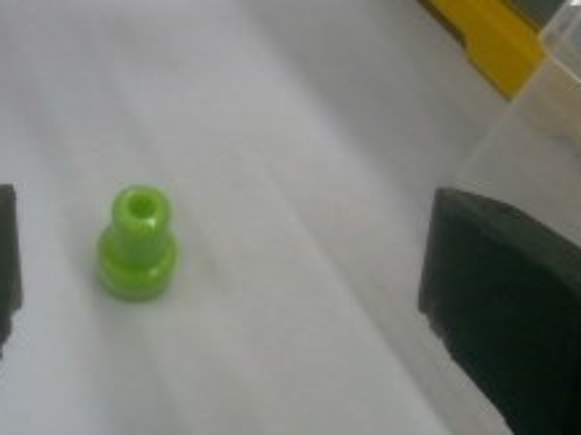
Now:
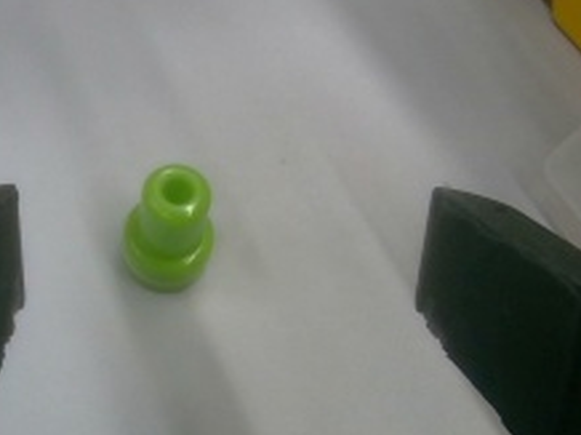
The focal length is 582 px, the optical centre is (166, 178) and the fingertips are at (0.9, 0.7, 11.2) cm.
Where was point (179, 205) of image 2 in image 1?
[142, 219]
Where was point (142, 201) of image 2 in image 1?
[112, 220]
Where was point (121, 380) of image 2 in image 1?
[100, 381]
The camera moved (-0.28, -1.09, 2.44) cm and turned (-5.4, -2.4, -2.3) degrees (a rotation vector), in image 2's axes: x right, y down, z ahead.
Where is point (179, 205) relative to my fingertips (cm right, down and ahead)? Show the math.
Same point in image 1: (142, 219)
Lens distortion: small
Without the rotation = (142, 219) rotated by (5.4, 2.4, 2.3) degrees = (166, 164)
Parallax in y = 164 - 205 = -41 px
Pixels from centre = 164 - 178 = -14 px
Depth = (focal length * move down - pixels from centre * move ahead) / parallax = (582 * (-1.09) - (-14) * 2.44) / (-41) = (-634.38 - (-34.16)) / (-41) = -600.22 / (-41) = 14.6 cm
Right of the camera = (x - centre x) * depth / focal length = (179 - 166) * 14.6 / 582 = 0.3 cm
Down from the camera = (y - centre y) * depth / focal length = (205 - 178) * 14.6 / 582 = 0.7 cm
Offset = (right, down, depth) - fingertips = (0.3, 0.7, 14.6) - (0.9, 0.7, 11.2) = (-0.6, 0.0, 3.4) cm
If I closed now, would that point be between the fingertips? no
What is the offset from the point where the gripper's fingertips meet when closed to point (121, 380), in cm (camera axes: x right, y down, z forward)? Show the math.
Same point in image 1: (100, 381)
Lens distortion: small
Without the rotation = (100, 381) rotated by (5.4, 2.4, 2.3) degrees = (119, 318)
Parallax in y = 318 - 380 = -62 px
Pixels from centre = 318 - 178 = 140 px
Depth = (focal length * move down - pixels from centre * move ahead) / parallax = (582 * (-1.09) - 140 * 2.44) / (-62) = (-634.38 - 341.6) / (-62) = -975.98 / (-62) = 15.7 cm
Right of the camera = (x - centre x) * depth / focal length = (121 - 166) * 15.7 / 582 = -1.2 cm
Down from the camera = (y - centre y) * depth / focal length = (380 - 178) * 15.7 / 582 = 5.4 cm
Offset = (right, down, depth) - fingertips = (-1.2, 5.4, 15.7) - (0.9, 0.7, 11.2) = (-2.1, 4.7, 4.5) cm
If I closed now, would that point be between the fingertips? no
